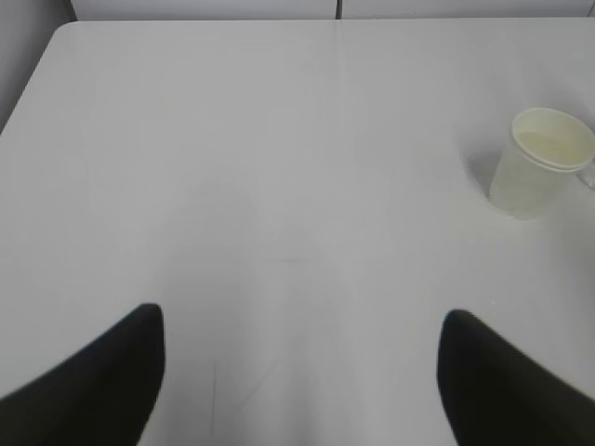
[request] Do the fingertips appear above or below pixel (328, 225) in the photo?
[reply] below
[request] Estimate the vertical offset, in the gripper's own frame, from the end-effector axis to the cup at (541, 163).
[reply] 0.028 m down
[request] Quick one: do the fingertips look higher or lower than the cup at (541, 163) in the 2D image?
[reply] lower
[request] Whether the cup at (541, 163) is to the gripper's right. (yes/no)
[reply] yes
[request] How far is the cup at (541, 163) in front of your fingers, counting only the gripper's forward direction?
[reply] roughly 0.265 m
